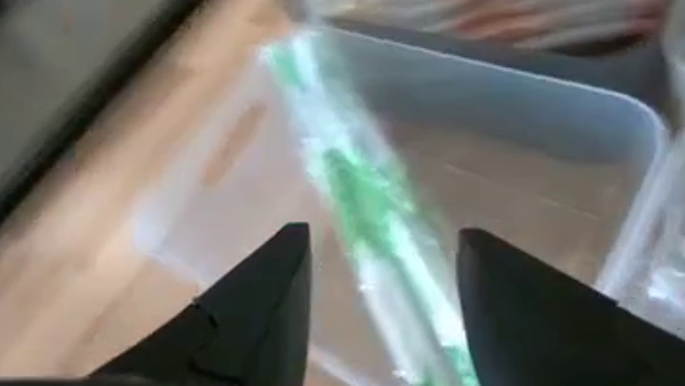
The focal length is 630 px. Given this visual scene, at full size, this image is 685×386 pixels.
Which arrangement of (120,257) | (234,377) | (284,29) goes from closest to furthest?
(234,377), (120,257), (284,29)

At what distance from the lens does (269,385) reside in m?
0.072

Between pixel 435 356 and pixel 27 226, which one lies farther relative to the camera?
pixel 27 226

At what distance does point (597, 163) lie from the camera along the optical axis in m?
0.305

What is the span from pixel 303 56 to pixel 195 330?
9.69 inches

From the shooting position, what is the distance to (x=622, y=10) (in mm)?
322

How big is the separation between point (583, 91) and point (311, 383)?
0.578 ft

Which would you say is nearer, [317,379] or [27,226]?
[317,379]

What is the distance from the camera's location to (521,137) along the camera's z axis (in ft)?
1.017

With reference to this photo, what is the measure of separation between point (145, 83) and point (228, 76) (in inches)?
2.99

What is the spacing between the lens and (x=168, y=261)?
0.369 metres

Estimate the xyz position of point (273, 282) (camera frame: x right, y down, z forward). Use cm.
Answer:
(-0.9, 1.2, 8.3)

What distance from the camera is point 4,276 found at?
16.07 inches

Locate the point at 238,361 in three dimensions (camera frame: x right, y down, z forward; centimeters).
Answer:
(-1.0, 1.7, 6.3)

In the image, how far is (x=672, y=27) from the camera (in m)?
0.239

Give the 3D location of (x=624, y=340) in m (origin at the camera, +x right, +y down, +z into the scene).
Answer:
(0.030, 0.016, 0.069)

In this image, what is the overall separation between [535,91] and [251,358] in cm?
22.2

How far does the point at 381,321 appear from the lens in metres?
0.247

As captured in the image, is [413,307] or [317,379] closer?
[413,307]

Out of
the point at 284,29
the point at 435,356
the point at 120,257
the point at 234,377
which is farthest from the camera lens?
the point at 284,29

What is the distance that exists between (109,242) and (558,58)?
11.34 inches

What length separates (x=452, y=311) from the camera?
0.240 meters
